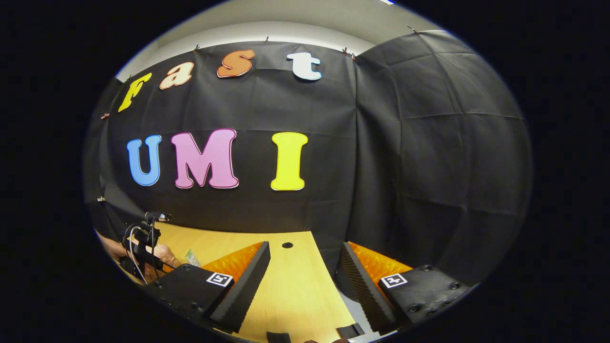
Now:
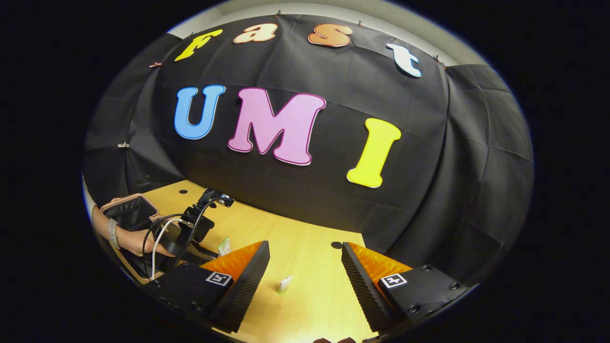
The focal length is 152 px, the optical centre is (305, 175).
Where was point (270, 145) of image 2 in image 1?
[205, 177]
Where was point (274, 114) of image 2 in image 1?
[201, 152]
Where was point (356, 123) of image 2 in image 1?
[265, 141]
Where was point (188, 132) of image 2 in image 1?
[144, 180]
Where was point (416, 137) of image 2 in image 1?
[324, 135]
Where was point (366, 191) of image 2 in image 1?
[294, 194]
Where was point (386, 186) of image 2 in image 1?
[311, 185]
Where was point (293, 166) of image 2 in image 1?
[227, 189]
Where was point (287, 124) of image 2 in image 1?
[211, 158]
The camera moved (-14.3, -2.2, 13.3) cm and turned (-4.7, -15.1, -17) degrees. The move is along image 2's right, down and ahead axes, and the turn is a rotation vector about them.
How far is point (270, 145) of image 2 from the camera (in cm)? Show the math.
Match in image 1: (205, 177)
Lens distortion: too large to triangulate
Depth by eye ≈ 59.4 cm
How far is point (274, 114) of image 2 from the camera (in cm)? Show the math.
Match in image 1: (201, 152)
Lens distortion: too large to triangulate
Depth by eye ≈ 55.6 cm
